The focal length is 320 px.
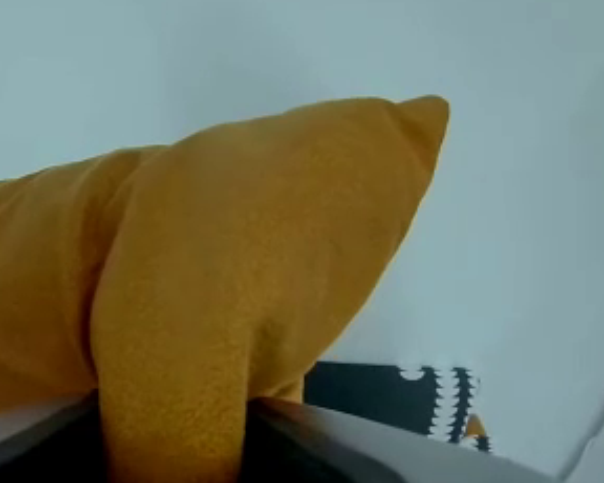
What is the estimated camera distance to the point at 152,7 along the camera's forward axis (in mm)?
430

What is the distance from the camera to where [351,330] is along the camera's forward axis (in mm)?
614

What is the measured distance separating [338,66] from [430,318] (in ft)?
1.477

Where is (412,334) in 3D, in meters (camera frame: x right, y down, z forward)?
(0.208, 0.168, 0.611)

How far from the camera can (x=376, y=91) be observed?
1.614ft

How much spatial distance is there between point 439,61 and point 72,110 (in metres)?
0.652

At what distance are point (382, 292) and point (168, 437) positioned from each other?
547 mm

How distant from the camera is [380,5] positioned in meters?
0.450

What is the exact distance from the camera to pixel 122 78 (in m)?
0.465

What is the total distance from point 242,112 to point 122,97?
0.224 meters

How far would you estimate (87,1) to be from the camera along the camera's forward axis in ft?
1.349

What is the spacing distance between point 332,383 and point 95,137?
66.1cm

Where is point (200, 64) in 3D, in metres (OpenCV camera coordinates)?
(-0.149, -0.298, 0.469)

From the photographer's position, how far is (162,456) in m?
0.073

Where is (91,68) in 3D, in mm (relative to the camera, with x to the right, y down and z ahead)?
(-366, -336, 454)

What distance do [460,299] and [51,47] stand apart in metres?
0.913

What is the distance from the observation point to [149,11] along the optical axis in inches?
17.02

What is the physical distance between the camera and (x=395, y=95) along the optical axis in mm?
493
